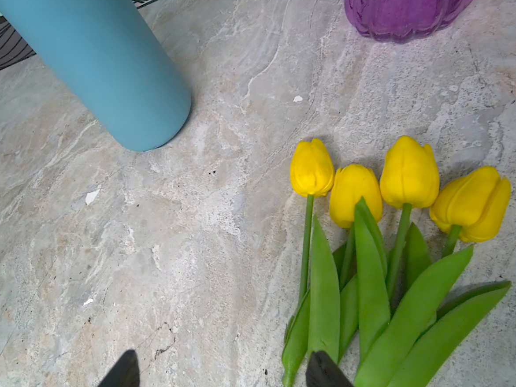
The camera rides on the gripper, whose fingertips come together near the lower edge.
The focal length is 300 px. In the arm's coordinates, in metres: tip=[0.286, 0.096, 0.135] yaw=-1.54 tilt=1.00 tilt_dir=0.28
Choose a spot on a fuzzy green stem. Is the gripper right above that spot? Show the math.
Fuzzy green stem: pixel (309, 200)
Spot straight below the gripper: (288, 368)
Offset right in the image ≈ 0.029 m
Offset up in the image ≈ 0.109 m
Image right, in the arm's axes = (cos(yaw), sin(yaw)) = (cos(-1.54), sin(-1.54)) = (0.031, -1.000)
Image up, in the arm's axes = (-sin(yaw), cos(yaw)) = (1.000, 0.031)
Move = offset right · image right + offset up · image up = 0.029 · (0.031, -1.000) + 0.109 · (1.000, 0.031) = (0.110, -0.026) m
New position = tip + move = (0.286, 0.096) + (0.110, -0.026) = (0.396, 0.070) m
Distance to move = √(0.110² + (-0.026)²) = 0.113 m
Lined up (within 0.02 m)? 0.113 ≥ 0.02, so no
